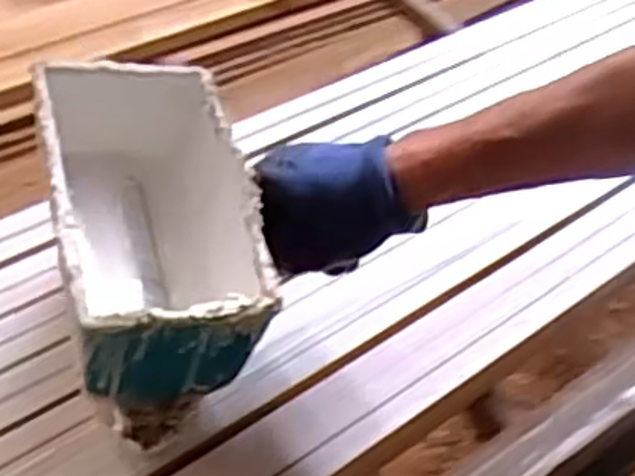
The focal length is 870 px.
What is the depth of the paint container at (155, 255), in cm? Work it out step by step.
Opposite edges: (75, 62), (151, 449)
Actual span ≈ 23.2 cm
Span in the image = √((151 - 75)² + (449 - 62)²) = 394 px
Distance = focal length · actual span / span in the image = 870 · 23.2 / 394 = 51.2 cm
